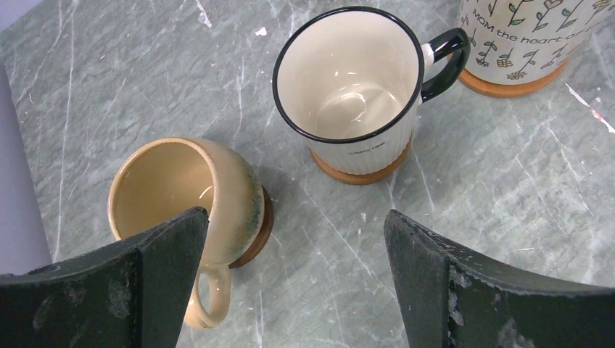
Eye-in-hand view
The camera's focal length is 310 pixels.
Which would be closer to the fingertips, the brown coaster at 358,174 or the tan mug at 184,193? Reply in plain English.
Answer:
Of the brown coaster at 358,174 and the tan mug at 184,193, the manipulator's fingertips sit nearer to the brown coaster.
